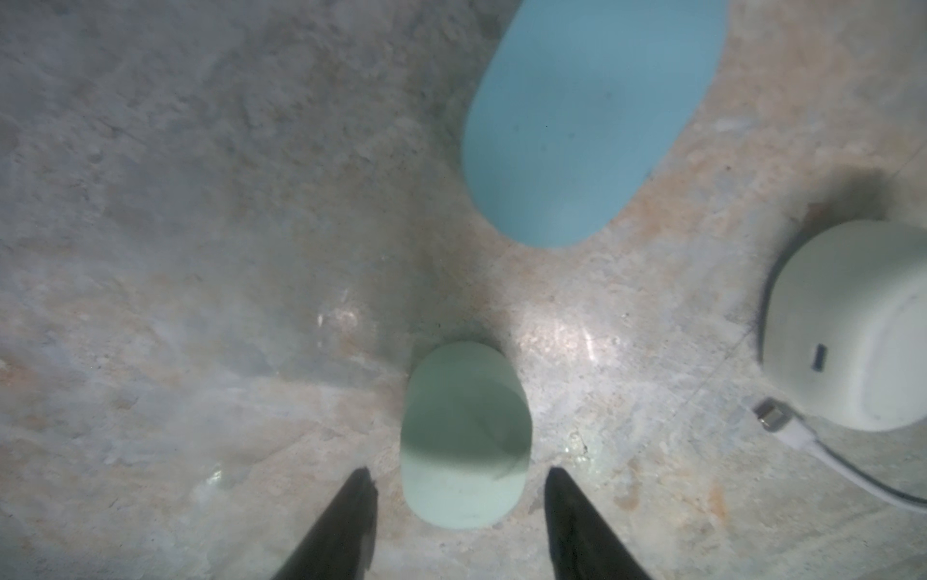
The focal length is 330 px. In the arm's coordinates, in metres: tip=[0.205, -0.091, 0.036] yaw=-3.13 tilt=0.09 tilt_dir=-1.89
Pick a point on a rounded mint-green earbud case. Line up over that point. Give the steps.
Rounded mint-green earbud case: pixel (464, 436)
Where the gripper would land: (457, 472)
Gap right in the image ~ 0.002 m
Gap up in the image ~ 0.012 m
Image right, in the arm's axes = (cos(yaw), sin(yaw)) = (cos(-3.13), sin(-3.13)) = (-1.000, -0.012)
Image up, in the arm's axes = (-sin(yaw), cos(yaw)) = (0.012, -1.000)
Move = gap right * image right + gap up * image up = 0.002 * (-1.000, -0.012) + 0.012 * (0.012, -1.000) = (-0.002, -0.012) m
Target = tip + move = (0.205, -0.091) + (-0.002, -0.012) = (0.203, -0.103) m
Length of the move = sqrt((-0.002)**2 + (-0.012)**2) = 0.012 m
Lined up before the move (within 0.02 m)? 0.012 < 0.02, so yes
